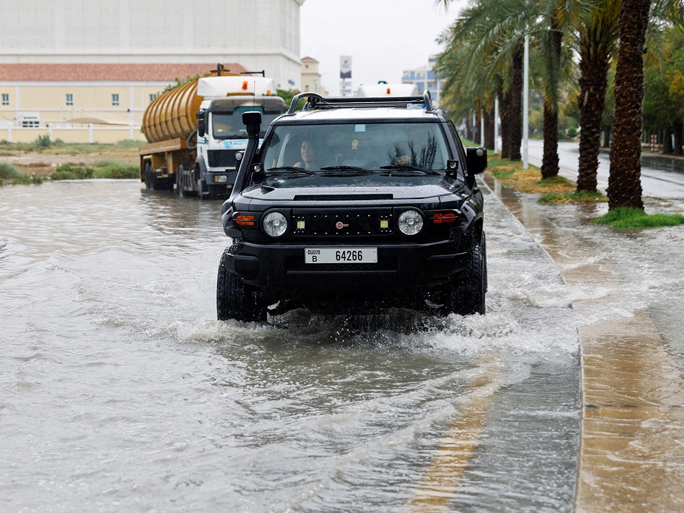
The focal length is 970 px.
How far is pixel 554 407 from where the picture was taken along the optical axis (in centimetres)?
545

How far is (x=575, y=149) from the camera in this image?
254ft

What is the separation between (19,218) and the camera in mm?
20342

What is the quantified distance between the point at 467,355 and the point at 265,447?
238 cm

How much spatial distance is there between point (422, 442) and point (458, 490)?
71 cm

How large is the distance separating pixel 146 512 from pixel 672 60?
56822 millimetres

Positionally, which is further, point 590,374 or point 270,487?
point 590,374

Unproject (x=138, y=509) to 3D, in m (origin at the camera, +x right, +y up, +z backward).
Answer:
(-0.83, -1.03, -3.91)

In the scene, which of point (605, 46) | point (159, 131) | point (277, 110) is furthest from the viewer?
point (159, 131)

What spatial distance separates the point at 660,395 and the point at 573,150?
2810 inches

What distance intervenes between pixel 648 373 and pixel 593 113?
17.3 m

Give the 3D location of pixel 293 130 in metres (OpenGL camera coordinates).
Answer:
(-0.42, 1.07, -8.26)

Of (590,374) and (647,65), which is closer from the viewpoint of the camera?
(590,374)

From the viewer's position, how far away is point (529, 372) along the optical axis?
6278mm

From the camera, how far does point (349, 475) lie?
433cm

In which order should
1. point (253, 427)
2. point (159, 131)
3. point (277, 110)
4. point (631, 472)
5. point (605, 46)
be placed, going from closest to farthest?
1. point (631, 472)
2. point (253, 427)
3. point (605, 46)
4. point (277, 110)
5. point (159, 131)

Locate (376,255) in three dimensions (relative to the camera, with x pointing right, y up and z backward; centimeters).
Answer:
(24, 1, -679)

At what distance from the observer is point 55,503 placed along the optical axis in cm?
397

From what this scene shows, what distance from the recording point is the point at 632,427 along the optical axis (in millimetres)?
4782

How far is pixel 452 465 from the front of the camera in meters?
4.45

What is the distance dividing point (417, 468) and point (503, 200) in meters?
18.4

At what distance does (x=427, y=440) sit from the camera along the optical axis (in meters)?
4.84

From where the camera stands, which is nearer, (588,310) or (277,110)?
(588,310)
